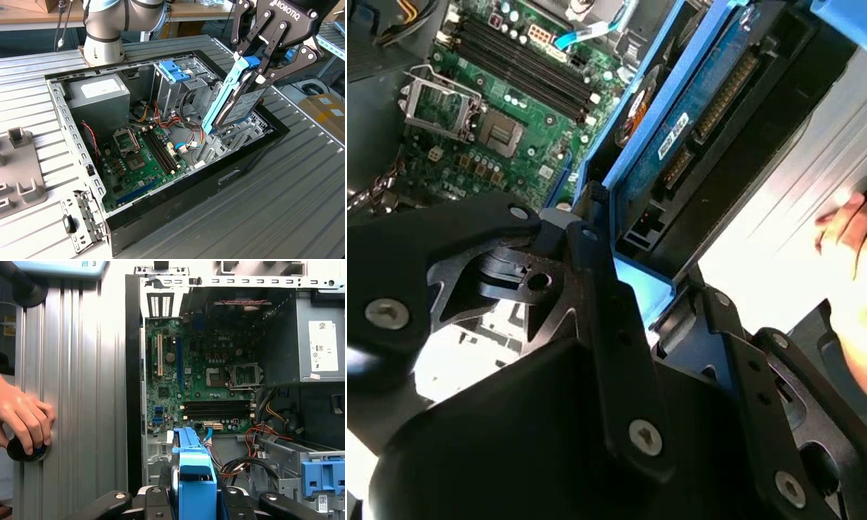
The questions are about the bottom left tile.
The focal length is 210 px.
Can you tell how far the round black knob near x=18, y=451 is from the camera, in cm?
Approximately 39.9 centimeters
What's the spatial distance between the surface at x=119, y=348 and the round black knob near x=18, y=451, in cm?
Approximately 27.9 centimeters
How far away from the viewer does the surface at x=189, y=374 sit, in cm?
Approximately 45.4 centimeters
